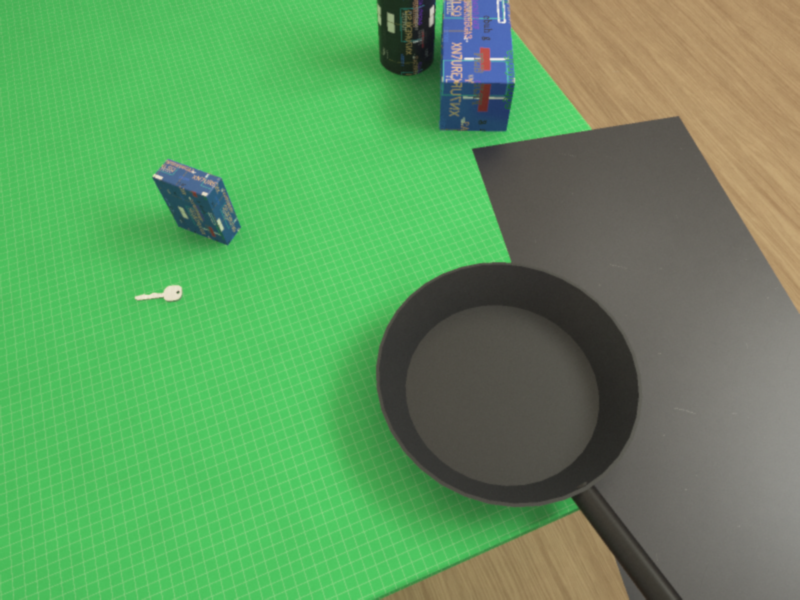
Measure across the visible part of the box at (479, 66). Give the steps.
Real span ≈ 8.5 cm
Opposite edges: (441, 66), (513, 66)
Span in pixels = 513 − 441 = 72 px
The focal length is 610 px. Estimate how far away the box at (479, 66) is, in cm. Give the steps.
Distance from the camera = focal length × real span ÷ span in pixels = 610 × 8.5 ÷ 72 = 72.0 cm
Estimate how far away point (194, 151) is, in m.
0.76
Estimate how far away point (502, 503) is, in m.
0.50
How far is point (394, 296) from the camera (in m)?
0.65
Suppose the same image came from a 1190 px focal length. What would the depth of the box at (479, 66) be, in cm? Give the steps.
Distance from the camera = focal length × real span ÷ span in pixels = 1190 × 8.5 ÷ 72 = 140.5 cm
